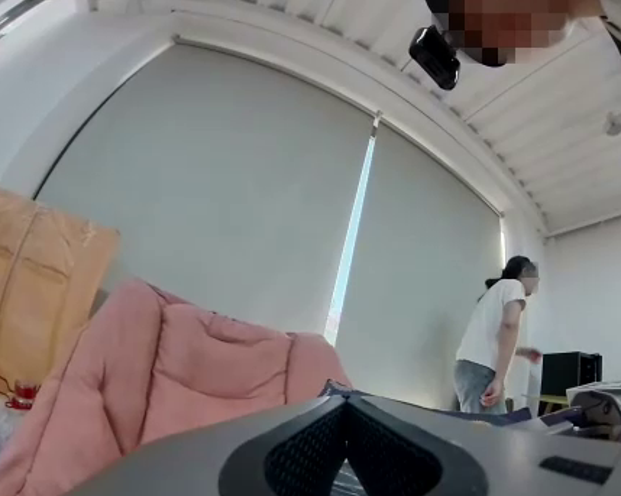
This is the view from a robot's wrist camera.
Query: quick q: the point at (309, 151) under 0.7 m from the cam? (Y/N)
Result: N
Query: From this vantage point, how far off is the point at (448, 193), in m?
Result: 1.598
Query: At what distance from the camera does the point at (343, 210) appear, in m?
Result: 1.171
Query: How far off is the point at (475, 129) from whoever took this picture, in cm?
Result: 158.8
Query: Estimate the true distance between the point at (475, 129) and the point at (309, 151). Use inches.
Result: 63.0
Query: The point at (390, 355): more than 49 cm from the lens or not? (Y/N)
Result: Y
